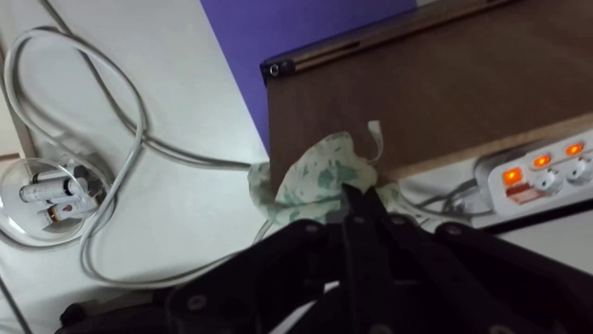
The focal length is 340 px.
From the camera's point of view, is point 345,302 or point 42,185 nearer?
point 345,302

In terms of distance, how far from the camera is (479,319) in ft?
0.24

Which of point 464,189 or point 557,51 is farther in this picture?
point 464,189

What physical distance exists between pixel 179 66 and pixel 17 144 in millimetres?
257

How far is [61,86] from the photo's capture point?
48.2 cm

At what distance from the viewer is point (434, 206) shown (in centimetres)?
51.4

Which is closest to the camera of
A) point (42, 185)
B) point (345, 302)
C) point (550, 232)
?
point (345, 302)

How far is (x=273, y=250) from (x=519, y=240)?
1.811 ft

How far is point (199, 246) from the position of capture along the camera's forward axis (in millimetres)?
542

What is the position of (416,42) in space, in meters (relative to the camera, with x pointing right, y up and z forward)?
(0.138, 0.147, 0.397)

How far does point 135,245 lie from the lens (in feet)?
1.78

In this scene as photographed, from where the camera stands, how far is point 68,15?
45.7 cm

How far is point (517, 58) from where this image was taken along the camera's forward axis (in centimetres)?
29.6

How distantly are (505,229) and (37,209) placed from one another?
679 millimetres

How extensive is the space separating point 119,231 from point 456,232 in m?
0.54

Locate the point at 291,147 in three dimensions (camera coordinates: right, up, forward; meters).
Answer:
(-0.006, 0.018, 0.292)

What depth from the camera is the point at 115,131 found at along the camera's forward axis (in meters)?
0.50

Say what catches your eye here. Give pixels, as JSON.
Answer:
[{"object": "cloth", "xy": [324, 174]}]
